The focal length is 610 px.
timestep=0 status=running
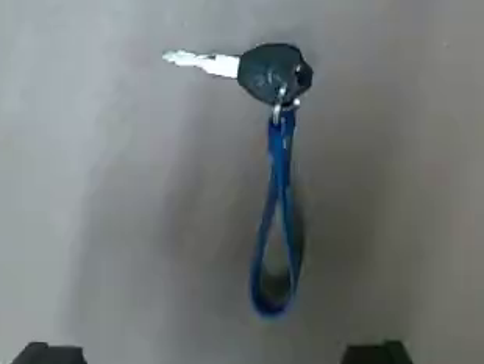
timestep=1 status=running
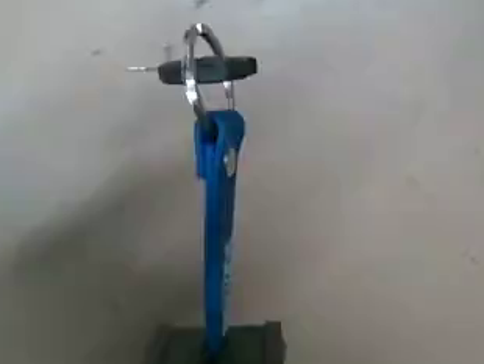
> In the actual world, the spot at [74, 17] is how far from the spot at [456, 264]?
approx. 26.3 cm
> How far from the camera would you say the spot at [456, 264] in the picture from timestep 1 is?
approx. 36.6 cm
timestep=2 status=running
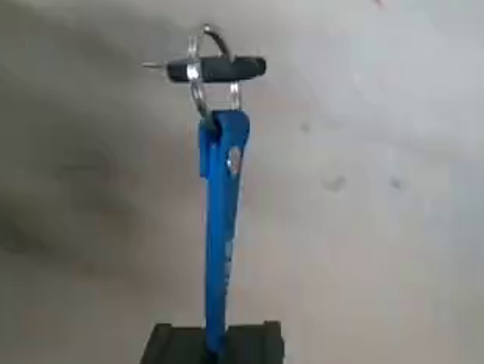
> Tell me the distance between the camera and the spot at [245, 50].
approx. 32.4 cm
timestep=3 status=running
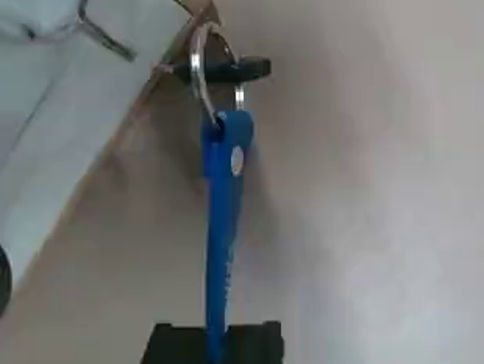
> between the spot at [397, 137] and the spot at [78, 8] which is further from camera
the spot at [397, 137]
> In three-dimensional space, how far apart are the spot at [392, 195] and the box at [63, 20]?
approx. 18.9 cm
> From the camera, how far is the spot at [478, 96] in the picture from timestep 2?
approx. 32.8 cm
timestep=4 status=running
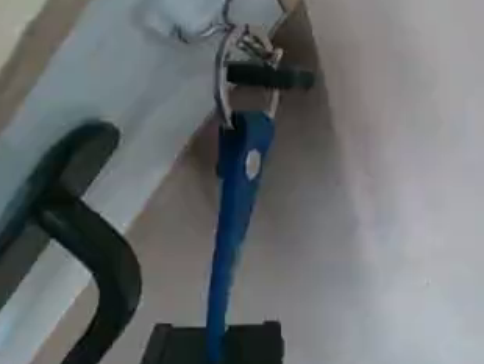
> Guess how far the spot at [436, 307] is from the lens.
approx. 28.9 cm
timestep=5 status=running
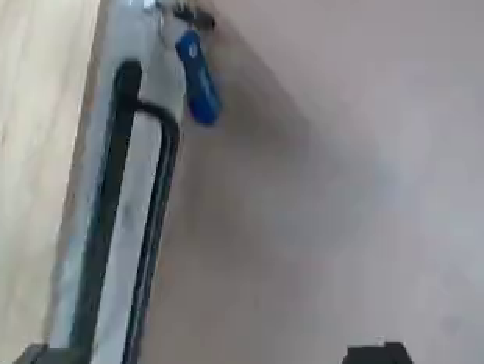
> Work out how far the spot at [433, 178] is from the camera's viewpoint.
approx. 45.8 cm
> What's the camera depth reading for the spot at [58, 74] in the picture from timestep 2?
approx. 32.9 cm
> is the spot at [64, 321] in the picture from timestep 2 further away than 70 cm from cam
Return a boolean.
false
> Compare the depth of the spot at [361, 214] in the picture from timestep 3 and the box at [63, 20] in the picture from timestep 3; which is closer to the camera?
the box at [63, 20] in the picture from timestep 3
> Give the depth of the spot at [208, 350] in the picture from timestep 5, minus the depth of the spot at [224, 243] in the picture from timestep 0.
20.2 cm
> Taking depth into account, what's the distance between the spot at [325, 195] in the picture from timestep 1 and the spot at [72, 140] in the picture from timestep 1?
approx. 14.7 cm
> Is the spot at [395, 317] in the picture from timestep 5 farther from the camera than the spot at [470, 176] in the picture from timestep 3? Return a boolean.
true
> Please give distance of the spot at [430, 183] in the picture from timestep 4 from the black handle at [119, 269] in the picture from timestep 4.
approx. 18.6 cm
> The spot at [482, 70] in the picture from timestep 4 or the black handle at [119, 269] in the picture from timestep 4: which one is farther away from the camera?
the spot at [482, 70] in the picture from timestep 4
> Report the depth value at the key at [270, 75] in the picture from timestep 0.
approx. 27.2 cm
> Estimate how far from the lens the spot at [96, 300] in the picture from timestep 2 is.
approx. 36.0 cm
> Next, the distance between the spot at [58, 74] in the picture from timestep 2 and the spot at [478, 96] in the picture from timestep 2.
approx. 23.0 cm
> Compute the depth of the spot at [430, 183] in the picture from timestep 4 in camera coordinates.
approx. 28.2 cm
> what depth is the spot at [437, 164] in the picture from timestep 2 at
approx. 33.8 cm
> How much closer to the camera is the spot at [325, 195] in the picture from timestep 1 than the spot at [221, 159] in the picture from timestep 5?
12.9 cm
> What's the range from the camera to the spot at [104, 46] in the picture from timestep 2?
approx. 32.5 cm
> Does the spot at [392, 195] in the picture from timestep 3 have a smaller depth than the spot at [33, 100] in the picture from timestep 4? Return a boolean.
false
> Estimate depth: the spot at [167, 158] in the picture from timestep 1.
approx. 34.2 cm
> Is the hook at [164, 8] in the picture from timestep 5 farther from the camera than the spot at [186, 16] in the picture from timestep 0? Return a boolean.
true
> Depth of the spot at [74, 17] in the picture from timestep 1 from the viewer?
approx. 32.0 cm
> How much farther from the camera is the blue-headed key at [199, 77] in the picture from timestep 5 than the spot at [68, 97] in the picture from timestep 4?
28.9 cm
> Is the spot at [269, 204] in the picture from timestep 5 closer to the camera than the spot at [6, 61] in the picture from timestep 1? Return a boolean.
false
